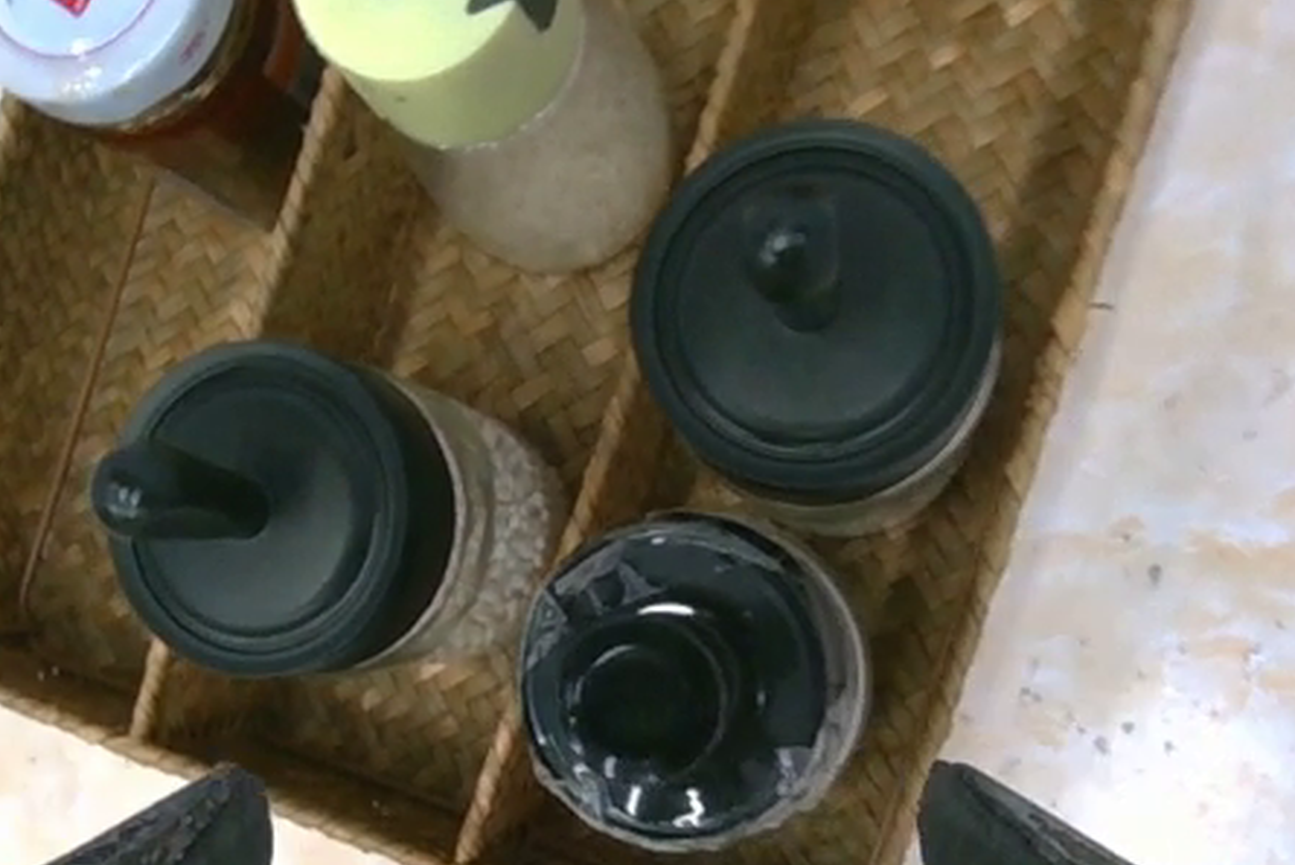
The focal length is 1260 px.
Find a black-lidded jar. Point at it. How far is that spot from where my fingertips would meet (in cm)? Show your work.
Where the fingertips would meet: at (593, 788), depth ≈ 14.9 cm
Black-lidded jar: at (819, 278), depth ≈ 17.2 cm
Ahead = object depth − fingertip depth = 17.2 − 14.9 = 2.3 cm
Right of the fingertips ≈ 3.0 cm
Down from the fingertips ≈ -6.6 cm
Total distance = √(ahead² + right² + down²) = √(2.3² + 3.0² + (-6.6)²) = 7.6 cm
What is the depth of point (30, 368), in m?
0.336
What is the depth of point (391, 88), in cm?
22.9
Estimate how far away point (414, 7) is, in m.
0.224
